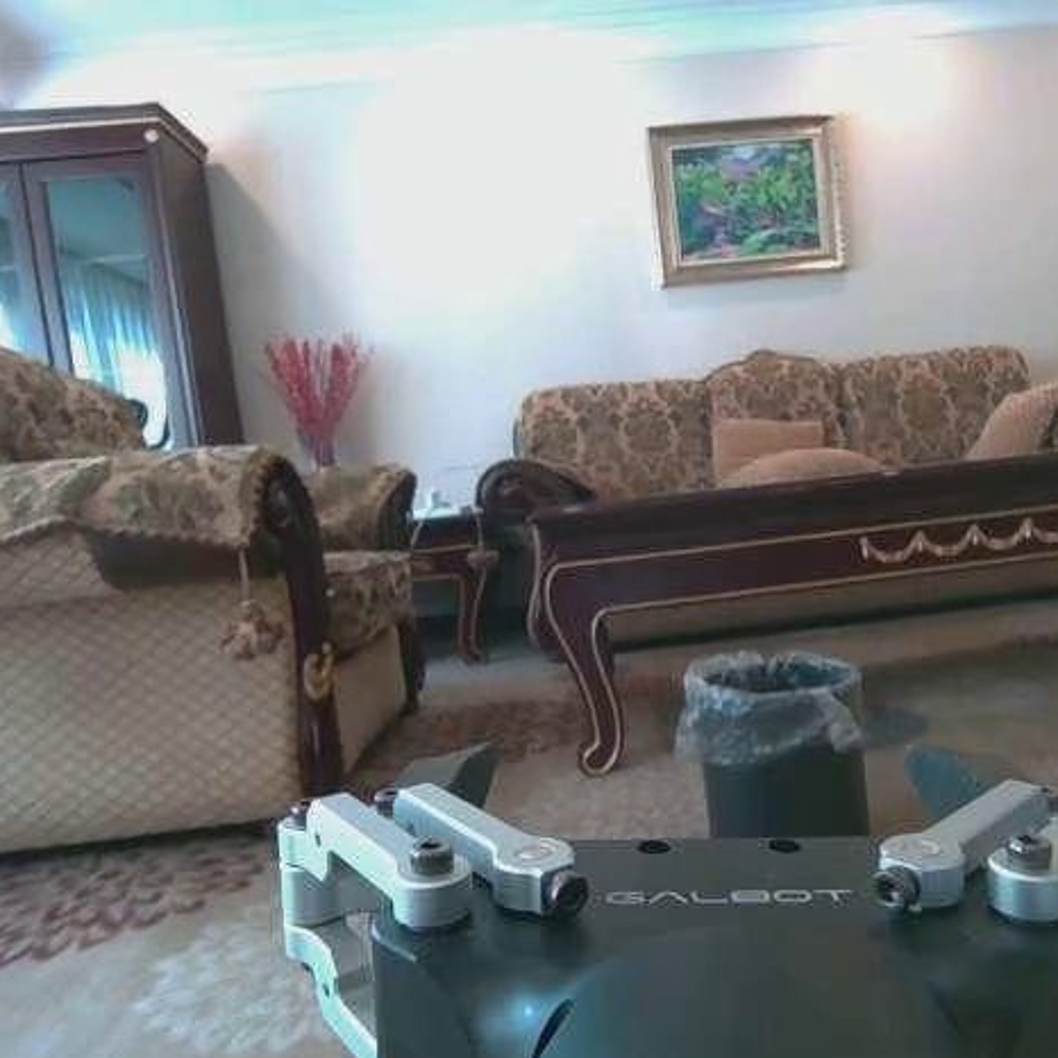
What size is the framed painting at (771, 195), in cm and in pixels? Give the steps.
True size ≈ 79.1 cm
Edges: (657, 206), (840, 189)
Size in the image = √((840 - 657)² + (206 - 189)²) = 184 px
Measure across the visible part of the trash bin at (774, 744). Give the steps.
True size ≈ 24.4 cm
Edges: (677, 748), (861, 741)
Size in the image = √((861 - 677)² + (748 - 741)²) = 184 px
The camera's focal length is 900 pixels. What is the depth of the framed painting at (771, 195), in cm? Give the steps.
Distance = focal length · true size / size in the image = 900 · 79.1 / 184 = 386.9 cm
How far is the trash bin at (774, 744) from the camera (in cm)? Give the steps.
Distance = focal length · true size / size in the image = 900 · 24.4 / 184 = 119.3 cm
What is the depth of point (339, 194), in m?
3.695
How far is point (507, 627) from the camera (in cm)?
364.3
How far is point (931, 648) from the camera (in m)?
2.504
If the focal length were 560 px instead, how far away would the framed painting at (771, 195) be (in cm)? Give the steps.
Distance = focal length · true size / size in the image = 560 · 79.1 / 184 = 240.7 cm
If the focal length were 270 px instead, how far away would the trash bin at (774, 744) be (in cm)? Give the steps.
Distance = focal length · true size / size in the image = 270 · 24.4 / 184 = 35.8 cm
